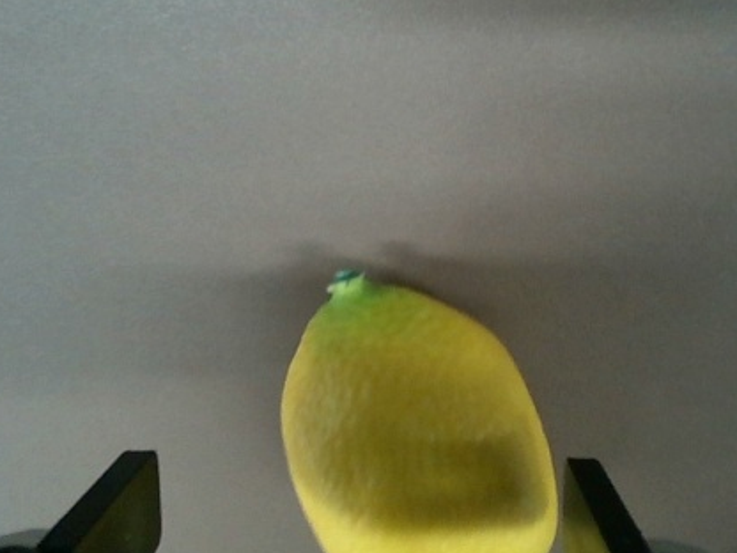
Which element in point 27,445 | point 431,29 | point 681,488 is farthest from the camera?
point 27,445

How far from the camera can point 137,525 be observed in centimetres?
14.6

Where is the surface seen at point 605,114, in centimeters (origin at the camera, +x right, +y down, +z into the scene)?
(5.7, -3.9, 16.2)

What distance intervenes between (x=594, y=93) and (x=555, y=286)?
0.175ft

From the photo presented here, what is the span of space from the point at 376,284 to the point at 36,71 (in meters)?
0.105

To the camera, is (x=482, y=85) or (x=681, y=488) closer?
(x=482, y=85)

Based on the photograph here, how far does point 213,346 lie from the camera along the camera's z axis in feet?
0.693

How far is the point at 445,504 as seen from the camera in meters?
0.151

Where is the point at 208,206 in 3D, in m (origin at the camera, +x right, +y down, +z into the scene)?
(-0.044, -0.019, 0.190)

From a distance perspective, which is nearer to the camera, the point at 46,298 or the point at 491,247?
the point at 491,247

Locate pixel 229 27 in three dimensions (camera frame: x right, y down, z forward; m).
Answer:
(-0.034, -0.061, 0.166)

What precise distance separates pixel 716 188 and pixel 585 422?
7.9cm

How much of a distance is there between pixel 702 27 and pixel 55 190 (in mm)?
173

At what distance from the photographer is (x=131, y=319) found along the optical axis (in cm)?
21.1

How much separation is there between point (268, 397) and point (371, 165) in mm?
83

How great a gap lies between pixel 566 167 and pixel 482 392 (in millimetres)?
60

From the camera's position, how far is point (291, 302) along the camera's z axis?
20.0 cm

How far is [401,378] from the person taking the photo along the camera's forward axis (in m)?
0.156

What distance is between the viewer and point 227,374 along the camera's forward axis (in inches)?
8.47

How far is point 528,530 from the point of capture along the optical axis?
15.8 cm

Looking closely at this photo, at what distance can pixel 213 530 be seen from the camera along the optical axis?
0.248m

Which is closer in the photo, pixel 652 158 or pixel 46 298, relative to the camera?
pixel 652 158

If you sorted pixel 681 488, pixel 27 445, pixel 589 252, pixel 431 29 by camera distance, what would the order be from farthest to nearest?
pixel 27 445
pixel 681 488
pixel 589 252
pixel 431 29
